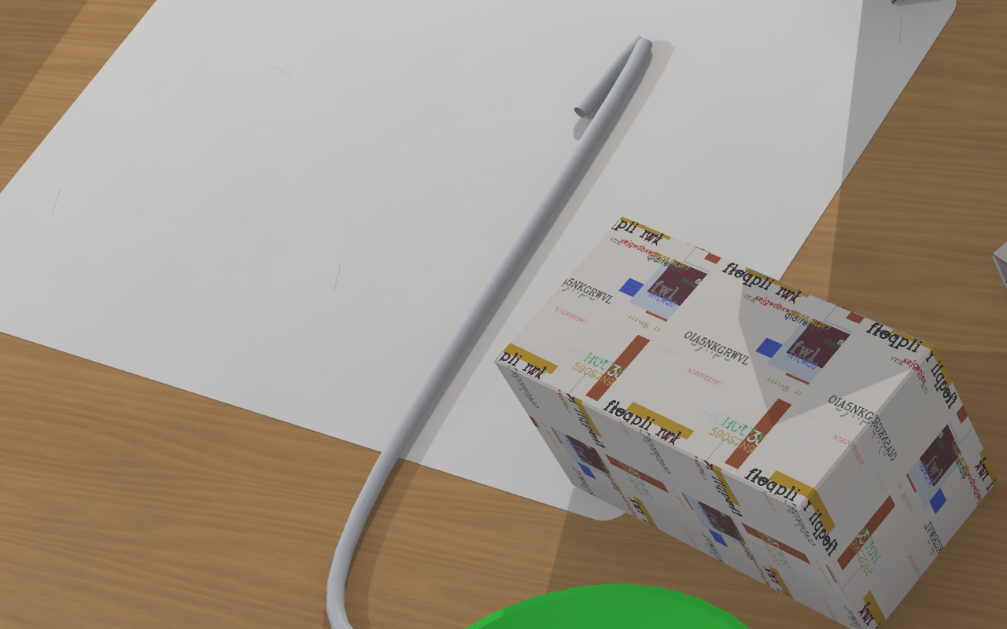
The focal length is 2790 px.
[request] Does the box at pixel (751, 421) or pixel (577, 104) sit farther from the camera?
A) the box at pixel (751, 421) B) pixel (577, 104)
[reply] B)
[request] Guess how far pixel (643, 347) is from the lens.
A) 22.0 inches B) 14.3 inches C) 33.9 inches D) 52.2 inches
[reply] C)
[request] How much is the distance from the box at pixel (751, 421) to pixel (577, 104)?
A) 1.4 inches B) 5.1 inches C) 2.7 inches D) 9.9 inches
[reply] D)
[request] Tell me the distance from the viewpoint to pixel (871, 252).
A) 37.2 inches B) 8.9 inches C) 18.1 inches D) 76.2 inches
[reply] A)
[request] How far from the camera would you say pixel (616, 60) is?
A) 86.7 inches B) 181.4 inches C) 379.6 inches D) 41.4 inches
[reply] D)
